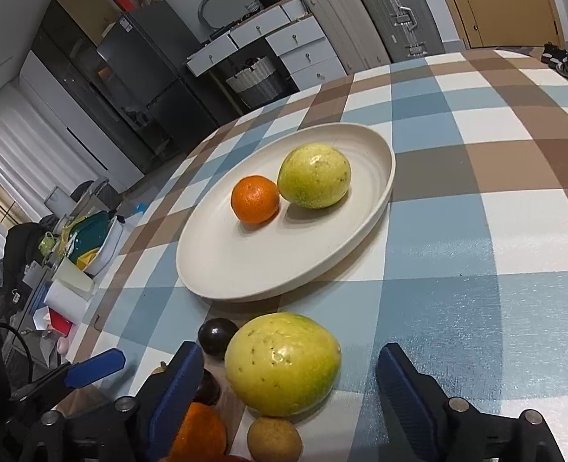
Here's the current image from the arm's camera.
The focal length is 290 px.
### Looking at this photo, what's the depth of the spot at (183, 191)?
Around 45.3 cm.

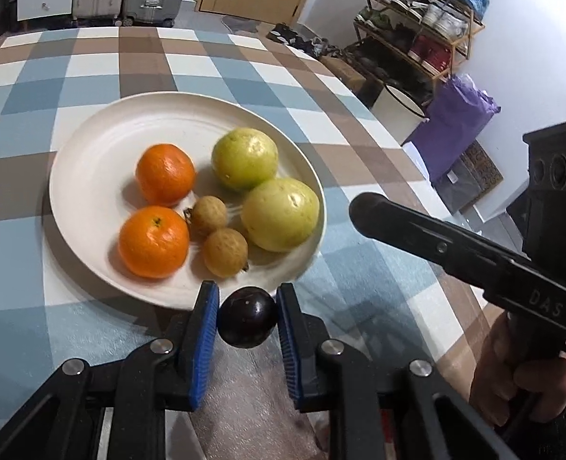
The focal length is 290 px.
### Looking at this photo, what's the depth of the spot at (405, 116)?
Around 137.9 cm.

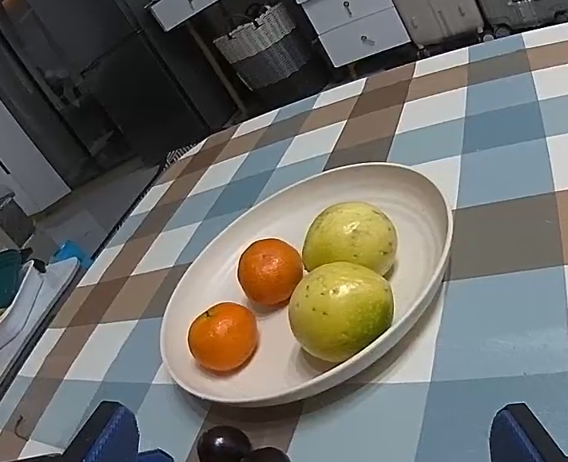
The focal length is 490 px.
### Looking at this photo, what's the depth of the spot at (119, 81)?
Around 251.8 cm.

